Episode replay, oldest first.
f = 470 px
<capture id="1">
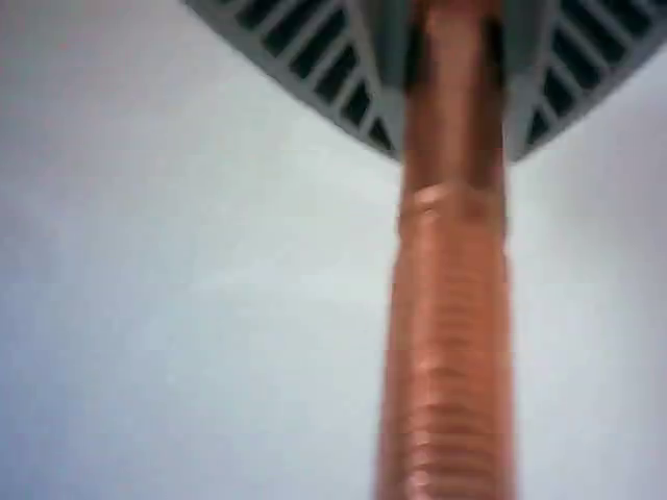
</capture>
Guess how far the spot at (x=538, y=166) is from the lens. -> Estimated at 166 millimetres.
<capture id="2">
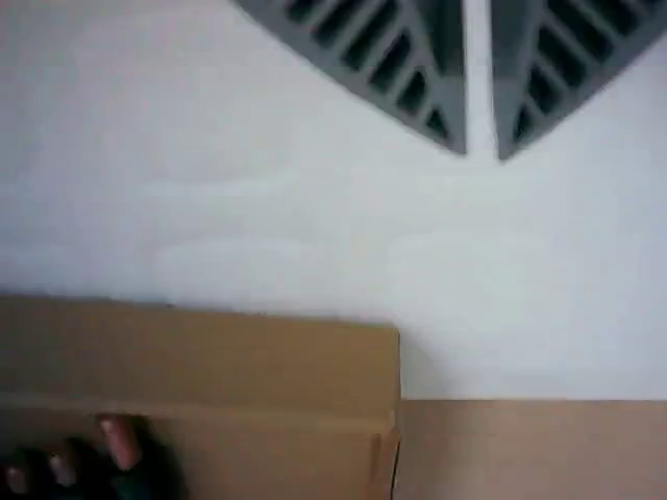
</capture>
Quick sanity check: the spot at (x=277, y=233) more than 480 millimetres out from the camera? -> No
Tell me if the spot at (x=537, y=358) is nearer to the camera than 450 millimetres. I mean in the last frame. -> Yes
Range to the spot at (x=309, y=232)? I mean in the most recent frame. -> Its depth is about 211 millimetres.
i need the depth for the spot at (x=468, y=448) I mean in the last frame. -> That's 215 millimetres.
